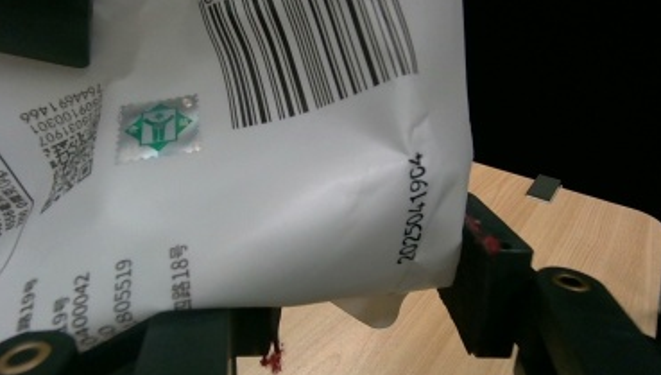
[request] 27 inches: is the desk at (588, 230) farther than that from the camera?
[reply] no
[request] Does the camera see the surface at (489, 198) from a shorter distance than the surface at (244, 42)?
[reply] no
